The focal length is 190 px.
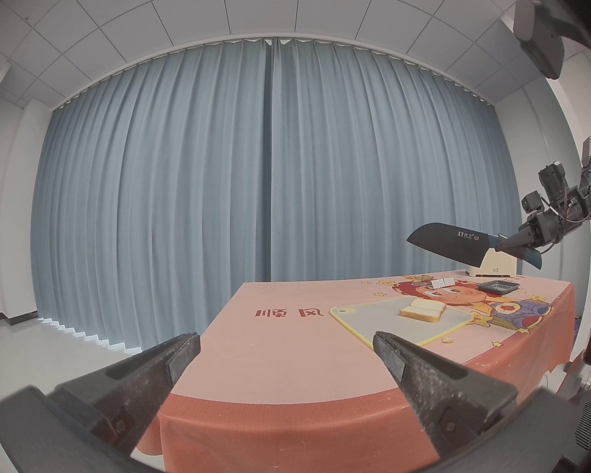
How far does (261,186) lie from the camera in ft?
3.882

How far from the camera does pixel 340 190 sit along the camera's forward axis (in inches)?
49.93

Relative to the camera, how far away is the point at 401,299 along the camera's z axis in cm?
43.3

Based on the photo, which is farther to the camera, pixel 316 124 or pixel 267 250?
pixel 316 124

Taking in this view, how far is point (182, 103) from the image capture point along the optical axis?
44.87 inches

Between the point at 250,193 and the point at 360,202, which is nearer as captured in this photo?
the point at 250,193

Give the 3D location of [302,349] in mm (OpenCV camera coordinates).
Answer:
(12, 160, 238)

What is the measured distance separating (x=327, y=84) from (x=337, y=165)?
76.3 cm

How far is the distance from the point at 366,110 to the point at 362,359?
5.568 ft

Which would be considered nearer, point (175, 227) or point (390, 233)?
point (175, 227)

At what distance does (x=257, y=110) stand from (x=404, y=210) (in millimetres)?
1309

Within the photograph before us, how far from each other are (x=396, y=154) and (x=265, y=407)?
1644 millimetres

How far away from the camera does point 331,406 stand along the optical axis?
13.2cm

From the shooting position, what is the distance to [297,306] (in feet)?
1.395

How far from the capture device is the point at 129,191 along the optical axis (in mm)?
1082

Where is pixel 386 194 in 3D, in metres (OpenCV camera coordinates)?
(0.662, -0.307, 1.281)

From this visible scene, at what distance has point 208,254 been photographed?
115.1 centimetres

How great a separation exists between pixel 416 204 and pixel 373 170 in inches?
17.29

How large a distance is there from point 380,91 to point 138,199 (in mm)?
2196

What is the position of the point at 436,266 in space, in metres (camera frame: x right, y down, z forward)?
(1.165, 0.233, 1.319)

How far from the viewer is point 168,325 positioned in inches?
43.34
